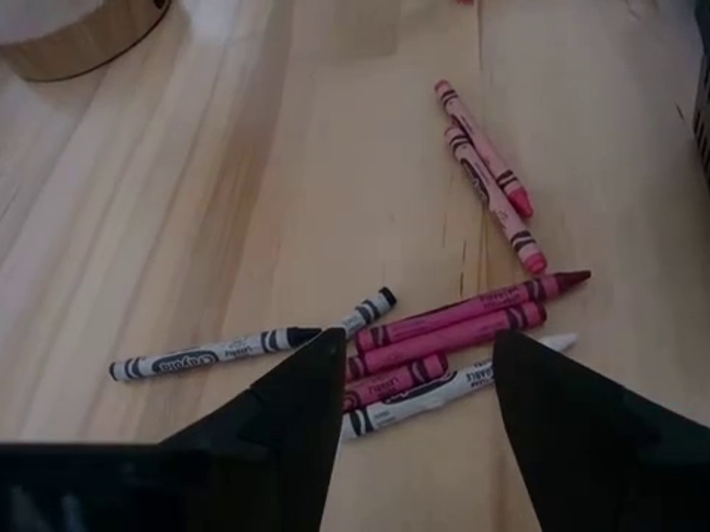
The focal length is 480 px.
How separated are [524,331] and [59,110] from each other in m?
0.335

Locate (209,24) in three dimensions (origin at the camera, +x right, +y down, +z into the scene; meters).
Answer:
(-0.103, -0.171, 0.344)

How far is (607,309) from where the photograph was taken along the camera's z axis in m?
0.170

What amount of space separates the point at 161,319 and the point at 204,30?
0.225 m

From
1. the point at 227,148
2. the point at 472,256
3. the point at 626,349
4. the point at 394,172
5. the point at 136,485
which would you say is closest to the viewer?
the point at 136,485

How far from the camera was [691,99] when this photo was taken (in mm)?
206

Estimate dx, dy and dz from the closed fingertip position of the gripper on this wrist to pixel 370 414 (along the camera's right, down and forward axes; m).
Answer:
(-0.010, 0.032, 0.058)

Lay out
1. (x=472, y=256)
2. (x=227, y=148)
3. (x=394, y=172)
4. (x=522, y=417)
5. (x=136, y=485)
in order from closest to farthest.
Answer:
(x=136, y=485) → (x=522, y=417) → (x=472, y=256) → (x=394, y=172) → (x=227, y=148)

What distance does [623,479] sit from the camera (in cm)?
5.8

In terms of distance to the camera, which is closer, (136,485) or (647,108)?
(136,485)

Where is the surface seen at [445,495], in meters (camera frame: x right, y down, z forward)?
(0.030, 0.075, 0.153)

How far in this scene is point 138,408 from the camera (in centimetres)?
20.0

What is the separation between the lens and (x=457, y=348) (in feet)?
0.571

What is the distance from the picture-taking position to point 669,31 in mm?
230

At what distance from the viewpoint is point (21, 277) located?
0.259 m

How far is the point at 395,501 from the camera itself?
156 mm

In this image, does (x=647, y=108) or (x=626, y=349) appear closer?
(x=626, y=349)

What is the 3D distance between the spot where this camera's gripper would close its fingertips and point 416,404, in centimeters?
6.2

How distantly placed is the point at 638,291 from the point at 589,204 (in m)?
0.043

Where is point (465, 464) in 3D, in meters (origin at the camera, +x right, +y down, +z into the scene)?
(0.037, 0.066, 0.156)

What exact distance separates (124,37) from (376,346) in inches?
11.99

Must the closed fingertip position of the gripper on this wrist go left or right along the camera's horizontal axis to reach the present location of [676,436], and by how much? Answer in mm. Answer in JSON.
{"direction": "right", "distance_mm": 25}

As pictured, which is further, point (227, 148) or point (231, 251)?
point (227, 148)

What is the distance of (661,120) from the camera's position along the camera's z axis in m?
0.205

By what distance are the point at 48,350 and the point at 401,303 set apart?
0.547ft

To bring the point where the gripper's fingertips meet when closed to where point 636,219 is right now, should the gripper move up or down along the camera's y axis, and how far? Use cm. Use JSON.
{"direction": "up", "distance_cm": 3.9}

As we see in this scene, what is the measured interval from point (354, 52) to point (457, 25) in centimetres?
6.2
